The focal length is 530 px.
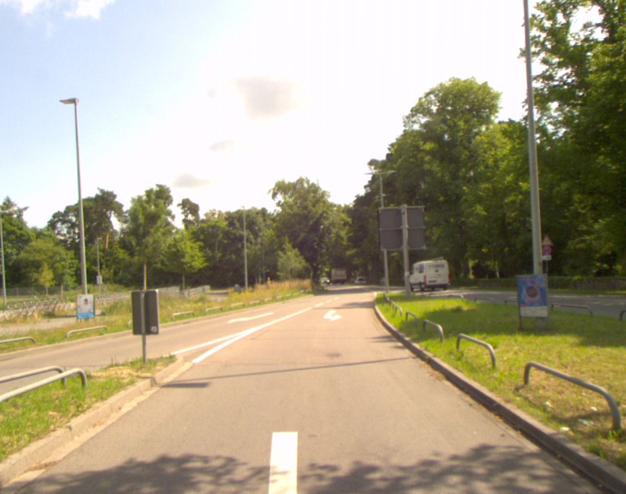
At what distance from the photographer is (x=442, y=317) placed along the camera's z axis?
1573 centimetres

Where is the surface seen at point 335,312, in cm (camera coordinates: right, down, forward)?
(96, 291, 2318)

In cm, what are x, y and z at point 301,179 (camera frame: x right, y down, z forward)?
(-160, -811, 6475)

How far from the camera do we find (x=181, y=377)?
8.74m

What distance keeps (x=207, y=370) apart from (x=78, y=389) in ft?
10.5

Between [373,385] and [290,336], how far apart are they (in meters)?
6.81

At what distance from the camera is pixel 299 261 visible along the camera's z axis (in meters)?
51.0

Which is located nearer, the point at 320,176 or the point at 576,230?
the point at 576,230

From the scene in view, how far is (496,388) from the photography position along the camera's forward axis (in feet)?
22.3

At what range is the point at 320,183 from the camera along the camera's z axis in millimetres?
66023

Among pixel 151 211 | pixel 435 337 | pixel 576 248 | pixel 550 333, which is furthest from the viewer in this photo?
pixel 576 248

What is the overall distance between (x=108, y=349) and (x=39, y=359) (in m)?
1.71

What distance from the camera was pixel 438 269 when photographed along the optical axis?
39017 mm

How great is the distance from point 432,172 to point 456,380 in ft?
194

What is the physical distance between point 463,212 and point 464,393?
48.2 metres

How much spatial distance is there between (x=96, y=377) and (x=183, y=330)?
866 cm

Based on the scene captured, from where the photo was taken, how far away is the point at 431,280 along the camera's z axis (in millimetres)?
38953

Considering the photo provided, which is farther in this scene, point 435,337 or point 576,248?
point 576,248

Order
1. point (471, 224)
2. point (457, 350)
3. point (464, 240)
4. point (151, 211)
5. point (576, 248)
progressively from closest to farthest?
point (457, 350)
point (151, 211)
point (576, 248)
point (471, 224)
point (464, 240)

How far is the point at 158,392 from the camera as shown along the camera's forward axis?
7.60m

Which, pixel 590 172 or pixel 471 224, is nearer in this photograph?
pixel 590 172

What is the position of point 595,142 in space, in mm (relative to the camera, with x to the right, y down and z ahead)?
(14787, -5414, 28776)

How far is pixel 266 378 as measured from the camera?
8611 millimetres
